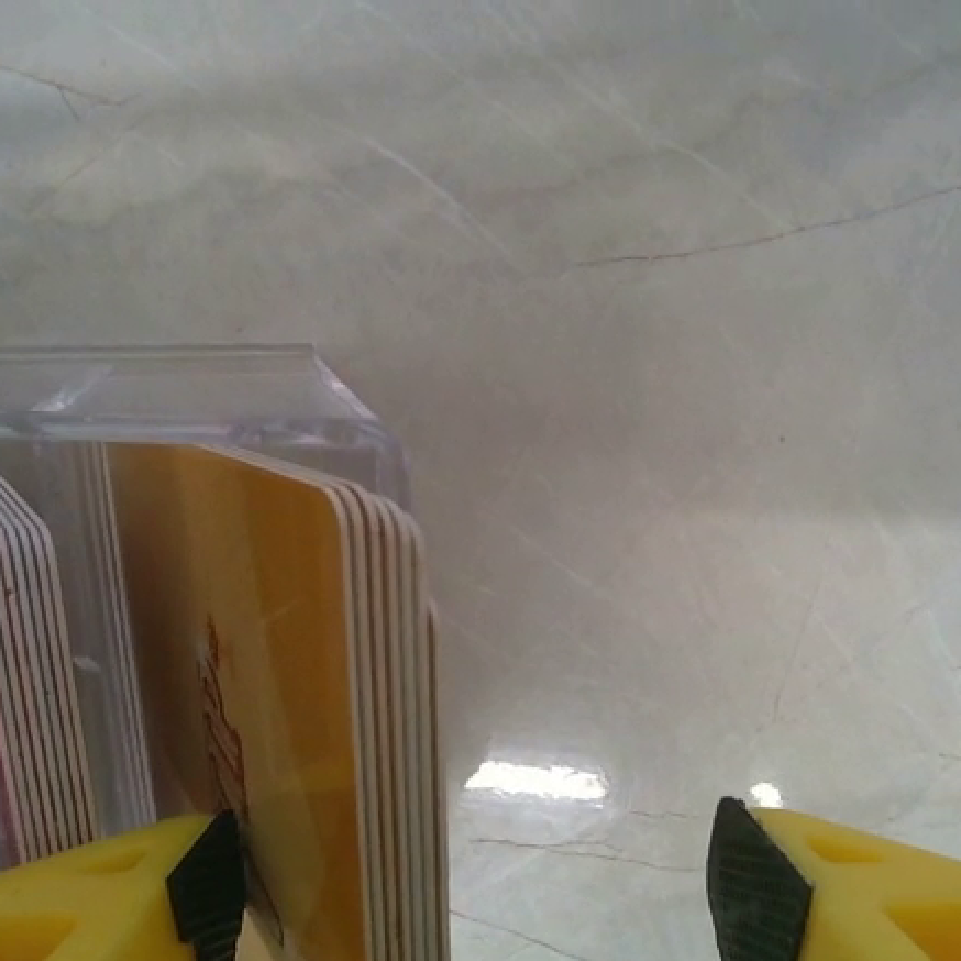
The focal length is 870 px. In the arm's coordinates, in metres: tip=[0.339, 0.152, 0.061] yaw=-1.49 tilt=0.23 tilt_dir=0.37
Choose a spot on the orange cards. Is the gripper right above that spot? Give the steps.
Orange cards: pixel (264, 660)
Going straight down, the gripper lands at: (476, 856)
Offset right in the image ≈ -0.019 m
Offset up in the image ≈ 0.026 m
Image right, in the arm's axes = (cos(yaw), sin(yaw)) = (cos(-1.49), sin(-1.49)) = (0.081, -0.997)
Image up, in the arm's axes = (-sin(yaw), cos(yaw)) = (0.997, 0.081)
Move = offset right × image right + offset up × image up = -0.019 × (0.081, -0.997) + 0.026 × (0.997, 0.081) = (0.024, 0.021) m
Goal = tip + move = (0.339, 0.152) + (0.024, 0.021) = (0.363, 0.173) m
Distance to move = √(0.024² + 0.021²) = 0.032 m
Lined up (within 0.02 m)? 0.032 ≥ 0.02, so no
